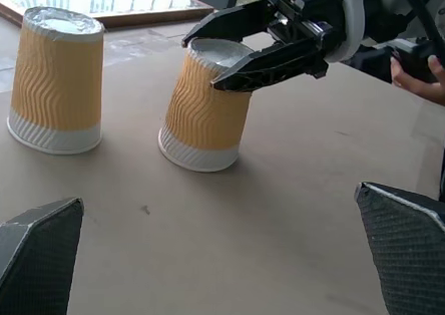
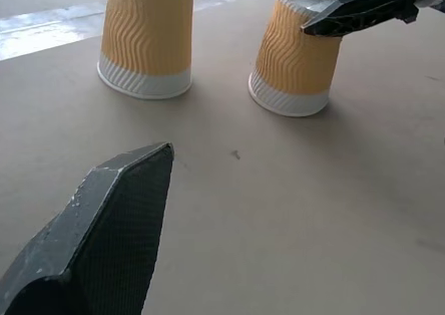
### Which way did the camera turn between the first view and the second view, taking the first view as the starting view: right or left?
Left

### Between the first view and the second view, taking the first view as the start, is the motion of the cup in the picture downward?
No

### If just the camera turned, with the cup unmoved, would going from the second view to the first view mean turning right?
Yes

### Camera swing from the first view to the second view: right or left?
Left

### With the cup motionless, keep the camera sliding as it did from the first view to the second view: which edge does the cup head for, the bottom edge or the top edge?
The top edge

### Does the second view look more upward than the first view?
No

